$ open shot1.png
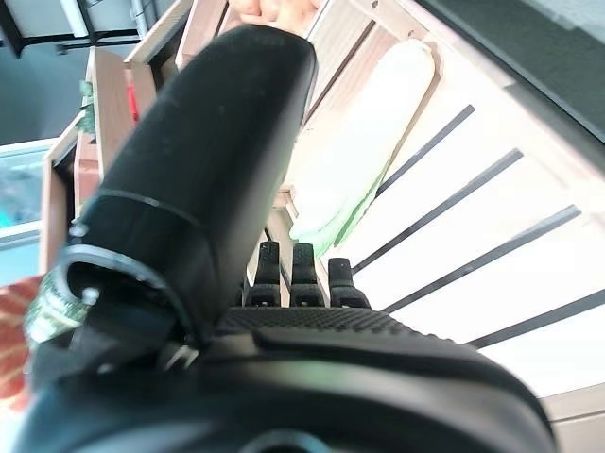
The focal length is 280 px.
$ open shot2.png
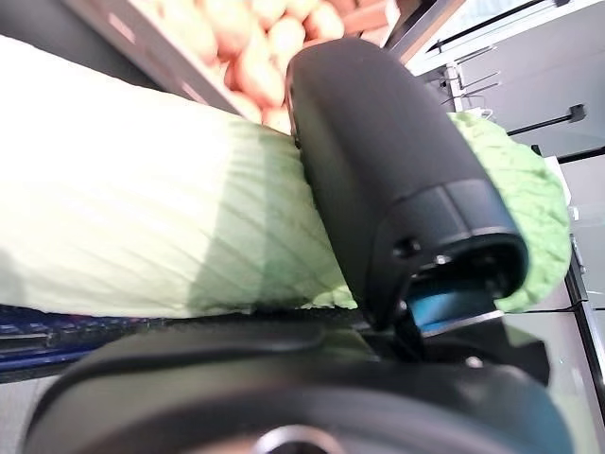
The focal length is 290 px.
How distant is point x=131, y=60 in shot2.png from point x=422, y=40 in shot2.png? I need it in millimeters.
446 mm
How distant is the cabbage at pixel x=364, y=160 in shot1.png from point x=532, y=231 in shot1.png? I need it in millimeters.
186 mm
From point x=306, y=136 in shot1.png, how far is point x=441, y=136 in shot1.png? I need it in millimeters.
191 mm
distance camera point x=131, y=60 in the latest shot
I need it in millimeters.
355 mm
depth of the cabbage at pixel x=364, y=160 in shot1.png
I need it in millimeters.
364 mm
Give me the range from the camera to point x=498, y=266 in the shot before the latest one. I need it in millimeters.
300 mm
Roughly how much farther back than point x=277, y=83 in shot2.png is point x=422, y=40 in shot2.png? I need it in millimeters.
94 mm
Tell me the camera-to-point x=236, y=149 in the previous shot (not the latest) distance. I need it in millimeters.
63 mm
